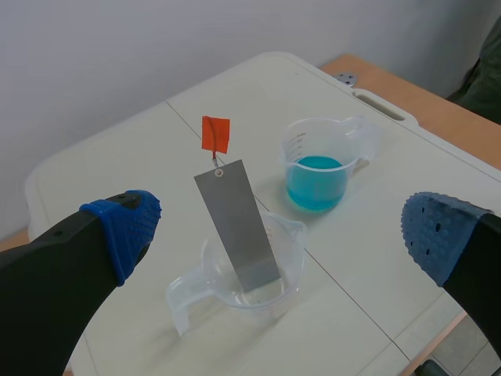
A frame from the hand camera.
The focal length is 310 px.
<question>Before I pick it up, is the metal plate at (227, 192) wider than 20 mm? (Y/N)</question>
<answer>Y.</answer>
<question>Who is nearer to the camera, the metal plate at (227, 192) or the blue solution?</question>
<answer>The metal plate.</answer>
